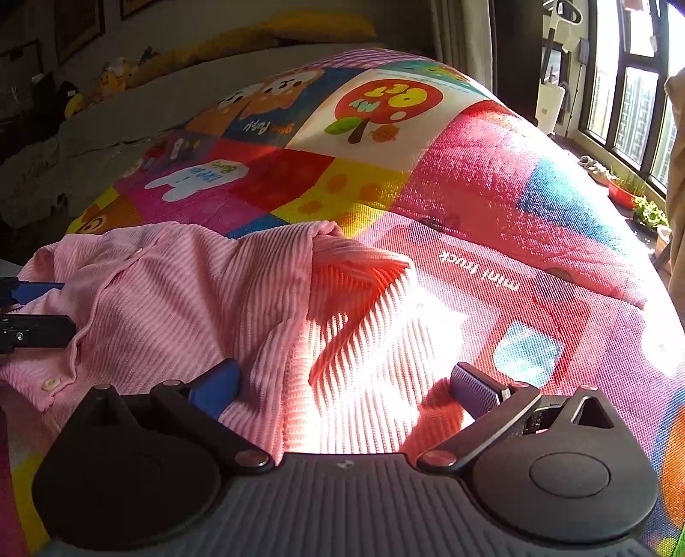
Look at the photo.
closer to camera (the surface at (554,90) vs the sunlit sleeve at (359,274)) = The sunlit sleeve at (359,274).
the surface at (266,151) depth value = 39.8cm.
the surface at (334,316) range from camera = 16.3cm.
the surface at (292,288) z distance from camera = 16.5cm.
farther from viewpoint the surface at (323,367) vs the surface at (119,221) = The surface at (119,221).
